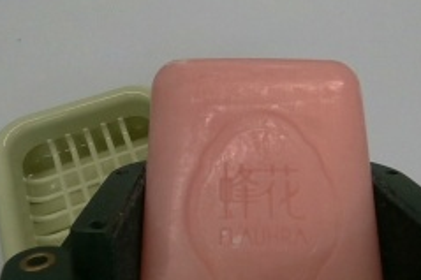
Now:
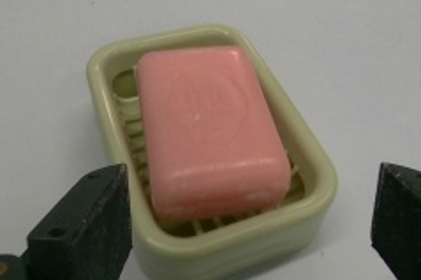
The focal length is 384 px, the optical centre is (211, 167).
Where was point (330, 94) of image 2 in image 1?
hidden
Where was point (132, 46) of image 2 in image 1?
[43, 121]
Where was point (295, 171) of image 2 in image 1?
hidden
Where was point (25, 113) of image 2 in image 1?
out of view
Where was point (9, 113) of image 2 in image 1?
out of view
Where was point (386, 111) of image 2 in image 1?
hidden
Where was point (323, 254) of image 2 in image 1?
out of view
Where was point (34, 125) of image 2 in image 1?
out of view
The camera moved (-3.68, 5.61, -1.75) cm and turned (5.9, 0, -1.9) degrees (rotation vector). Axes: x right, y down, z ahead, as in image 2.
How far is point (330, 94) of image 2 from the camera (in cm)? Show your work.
In image 1: hidden, so can't triangulate
Depth by eye ≈ 22.6 cm
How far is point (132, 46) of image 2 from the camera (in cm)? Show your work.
In image 1: (43, 121)
Lens distortion: small
Corrected for the turn = (43, 121) rotated by (-5.9, 0, 1.9) degrees = (45, 155)
Shift in y = 155 - 46 = 109 px
Pixels from centre = 155 - 167 = -12 px
Depth = (focal length * move down - pixels from centre * move ahead) / shift = (384 * 5.61 - (-12) * (-1.75)) / 109 = (2154.24 - 21) / 109 = 2133.24 / 109 = 19.6 cm
